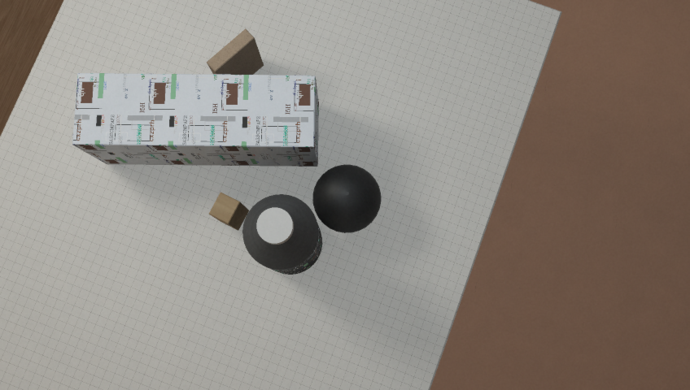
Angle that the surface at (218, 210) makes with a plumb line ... 90°
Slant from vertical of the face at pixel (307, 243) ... 32°
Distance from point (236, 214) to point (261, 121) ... 3.9 inches
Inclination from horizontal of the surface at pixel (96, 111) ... 0°
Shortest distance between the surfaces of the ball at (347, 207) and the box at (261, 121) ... 0.6 inches
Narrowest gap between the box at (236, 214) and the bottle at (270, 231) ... 0.9 inches
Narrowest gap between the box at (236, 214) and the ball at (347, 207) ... 2.8 inches
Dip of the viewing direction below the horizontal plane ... 81°
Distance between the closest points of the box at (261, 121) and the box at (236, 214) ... 1.5 inches
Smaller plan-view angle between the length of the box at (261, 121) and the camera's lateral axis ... 1°
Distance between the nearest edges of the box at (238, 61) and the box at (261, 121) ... 0.3 inches
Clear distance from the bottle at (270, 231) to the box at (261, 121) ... 1.9 inches
